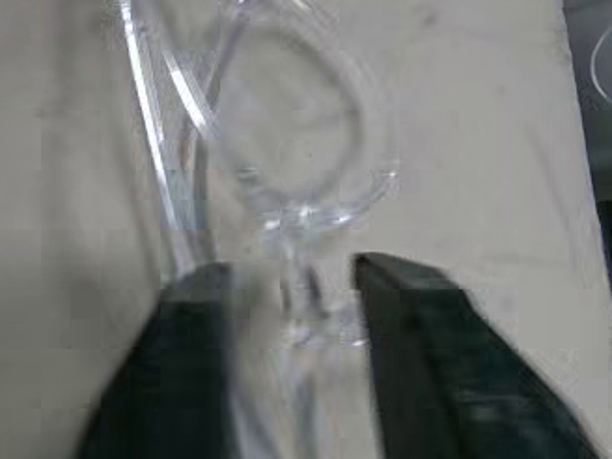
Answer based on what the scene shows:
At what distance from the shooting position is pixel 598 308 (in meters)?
0.15

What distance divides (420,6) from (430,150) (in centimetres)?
3.4

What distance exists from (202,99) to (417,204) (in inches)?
1.80

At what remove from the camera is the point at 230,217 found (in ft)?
0.43

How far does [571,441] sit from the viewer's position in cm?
6.9

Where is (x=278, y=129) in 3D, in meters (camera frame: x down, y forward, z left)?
(-0.019, 0.140, 0.005)

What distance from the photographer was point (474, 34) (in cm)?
16.2

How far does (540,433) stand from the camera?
0.07 meters

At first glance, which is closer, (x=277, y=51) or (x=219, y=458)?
(x=219, y=458)

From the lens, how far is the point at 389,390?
0.292 ft

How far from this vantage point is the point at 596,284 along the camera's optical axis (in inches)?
5.90

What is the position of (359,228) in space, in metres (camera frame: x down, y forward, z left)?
(0.000, 0.140, -0.009)

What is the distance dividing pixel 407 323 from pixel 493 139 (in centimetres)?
8.3

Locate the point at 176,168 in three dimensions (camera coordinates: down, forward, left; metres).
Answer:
(-0.011, 0.132, 0.023)

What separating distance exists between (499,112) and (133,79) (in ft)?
0.25

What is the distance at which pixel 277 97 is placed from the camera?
14.2 centimetres

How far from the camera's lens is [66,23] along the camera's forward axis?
0.14m

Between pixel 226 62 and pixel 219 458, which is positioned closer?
pixel 219 458

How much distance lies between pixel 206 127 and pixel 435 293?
6.5cm

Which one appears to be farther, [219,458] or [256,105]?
[256,105]

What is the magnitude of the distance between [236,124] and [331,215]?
0.96 inches
